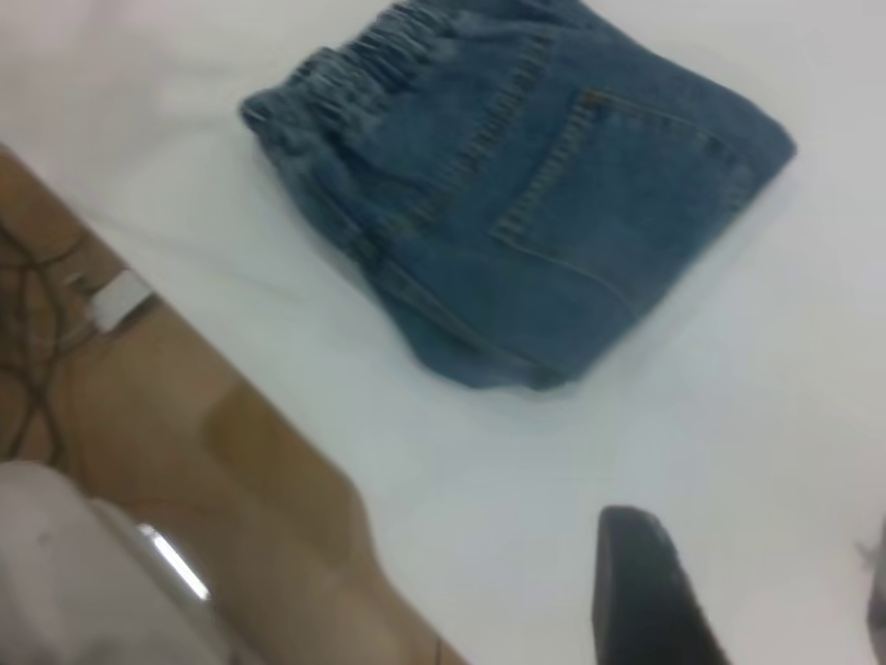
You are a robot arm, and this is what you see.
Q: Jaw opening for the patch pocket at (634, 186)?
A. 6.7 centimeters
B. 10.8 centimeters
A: B
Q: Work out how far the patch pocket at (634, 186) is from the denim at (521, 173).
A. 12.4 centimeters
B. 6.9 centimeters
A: B
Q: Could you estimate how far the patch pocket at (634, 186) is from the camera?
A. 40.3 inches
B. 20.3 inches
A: B
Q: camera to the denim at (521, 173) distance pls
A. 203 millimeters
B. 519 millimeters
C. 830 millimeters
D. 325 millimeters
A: B
